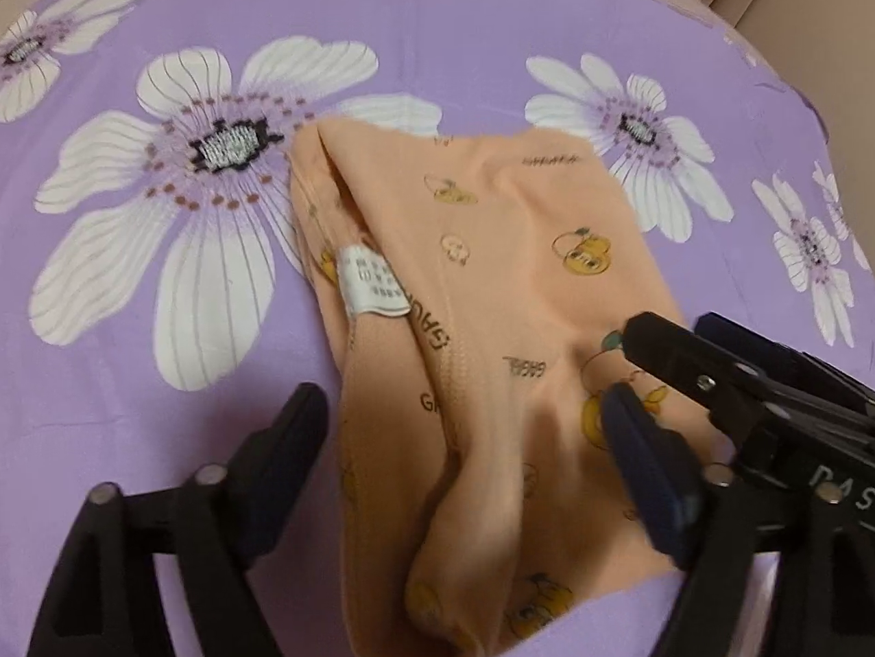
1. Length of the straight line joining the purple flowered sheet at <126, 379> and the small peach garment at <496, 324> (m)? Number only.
0.148
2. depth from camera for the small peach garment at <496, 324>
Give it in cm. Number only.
15.1
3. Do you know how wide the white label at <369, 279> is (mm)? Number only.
19
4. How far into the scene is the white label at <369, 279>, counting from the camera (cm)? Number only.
13.7
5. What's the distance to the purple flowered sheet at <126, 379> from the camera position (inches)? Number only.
4.7
